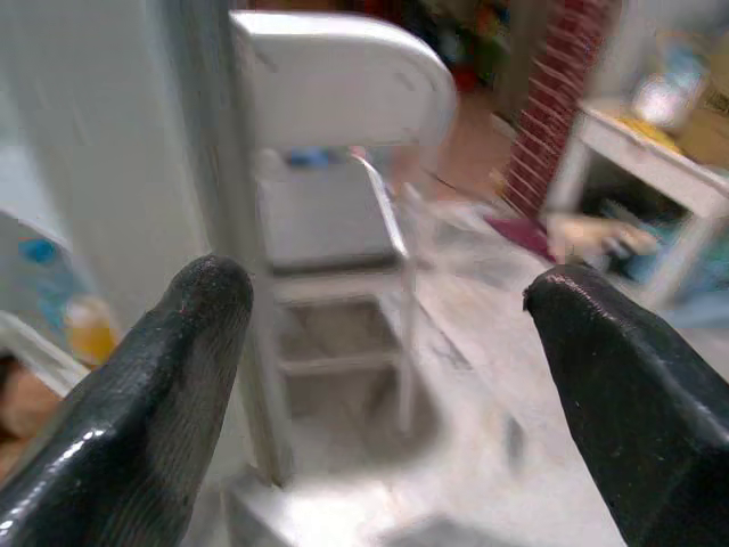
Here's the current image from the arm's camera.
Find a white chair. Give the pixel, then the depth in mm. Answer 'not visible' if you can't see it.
(343, 171), 891 mm
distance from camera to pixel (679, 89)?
1107 mm
